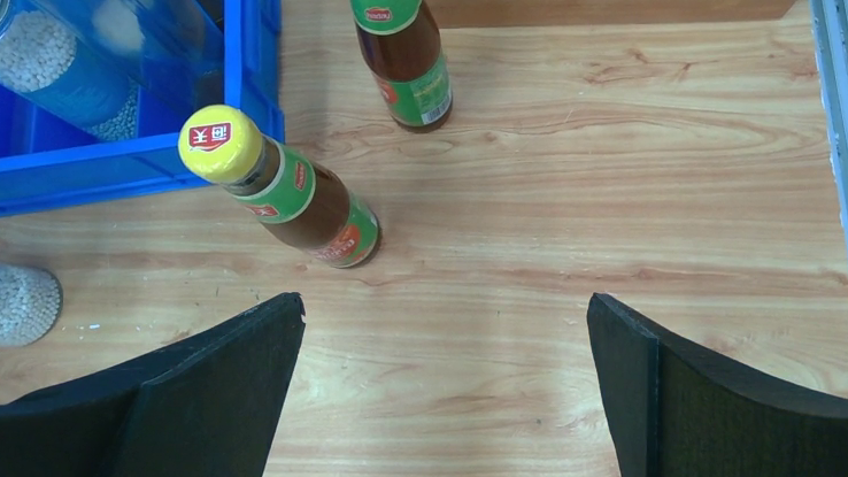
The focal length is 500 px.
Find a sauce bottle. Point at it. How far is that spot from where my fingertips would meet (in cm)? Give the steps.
Where the fingertips would meet: at (443, 303), depth ≈ 14.9 cm
Sauce bottle: at (286, 189), depth ≈ 24.7 cm
Ahead = object depth - fingertip depth = 24.7 - 14.9 = 9.8 cm
Right of the fingertips ≈ -8.2 cm
Down from the fingertips ≈ -4.4 cm
Straight-line distance = √(ahead² + right² + down²) = √(9.8² + (-8.2)² + (-4.4)²) = 13.5 cm
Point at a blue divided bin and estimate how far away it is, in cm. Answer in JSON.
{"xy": [49, 169], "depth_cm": 35.0}
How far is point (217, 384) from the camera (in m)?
0.10
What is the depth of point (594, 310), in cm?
14.5
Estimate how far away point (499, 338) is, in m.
0.36
